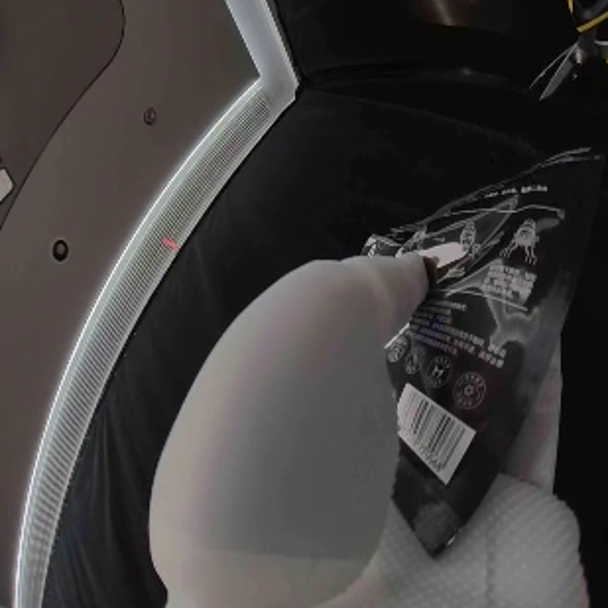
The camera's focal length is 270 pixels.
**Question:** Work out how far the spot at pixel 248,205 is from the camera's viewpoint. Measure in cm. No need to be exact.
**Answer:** I'd say 115 cm.

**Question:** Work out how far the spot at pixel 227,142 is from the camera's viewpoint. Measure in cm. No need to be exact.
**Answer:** I'd say 129 cm.

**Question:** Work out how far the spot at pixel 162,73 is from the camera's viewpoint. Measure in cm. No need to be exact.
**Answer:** I'd say 96 cm.

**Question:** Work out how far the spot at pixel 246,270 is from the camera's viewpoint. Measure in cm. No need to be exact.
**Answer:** I'd say 97 cm.

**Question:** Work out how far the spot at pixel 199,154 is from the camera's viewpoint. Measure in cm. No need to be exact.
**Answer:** I'd say 122 cm.

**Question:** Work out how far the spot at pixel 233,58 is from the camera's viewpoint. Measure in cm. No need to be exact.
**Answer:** I'd say 113 cm.

